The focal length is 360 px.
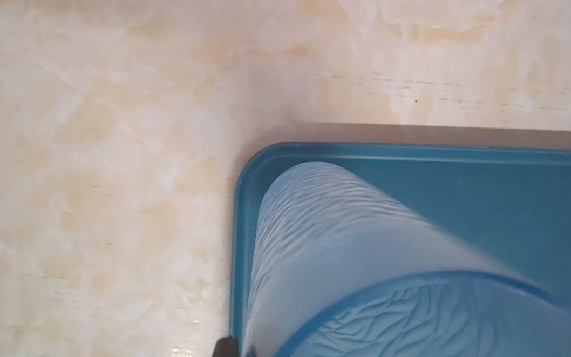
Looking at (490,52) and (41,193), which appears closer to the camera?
(41,193)

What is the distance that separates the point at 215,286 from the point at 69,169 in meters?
0.128

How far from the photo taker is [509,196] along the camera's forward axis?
264mm

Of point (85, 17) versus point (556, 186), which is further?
point (556, 186)

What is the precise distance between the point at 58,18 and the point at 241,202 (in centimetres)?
17.3

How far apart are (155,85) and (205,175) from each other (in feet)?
0.223

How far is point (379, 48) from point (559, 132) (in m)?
0.135

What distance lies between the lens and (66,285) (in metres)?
0.245

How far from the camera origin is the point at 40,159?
0.234 metres

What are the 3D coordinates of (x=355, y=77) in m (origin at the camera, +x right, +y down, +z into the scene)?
(0.046, -0.065, 0.251)

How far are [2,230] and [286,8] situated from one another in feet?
0.806

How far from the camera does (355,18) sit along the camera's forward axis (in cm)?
24.8

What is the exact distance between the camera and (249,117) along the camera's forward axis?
24.7 centimetres

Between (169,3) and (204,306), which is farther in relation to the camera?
(204,306)

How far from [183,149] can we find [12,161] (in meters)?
0.121

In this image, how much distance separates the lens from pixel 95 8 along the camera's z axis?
229mm

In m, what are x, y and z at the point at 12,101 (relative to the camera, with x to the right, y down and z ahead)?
(-0.191, -0.050, 0.229)

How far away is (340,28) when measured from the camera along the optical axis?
247mm

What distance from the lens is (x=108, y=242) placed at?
0.803 ft

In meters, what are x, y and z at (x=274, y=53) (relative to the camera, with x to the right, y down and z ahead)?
(-0.009, -0.080, 0.244)

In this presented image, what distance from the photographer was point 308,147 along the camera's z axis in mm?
243
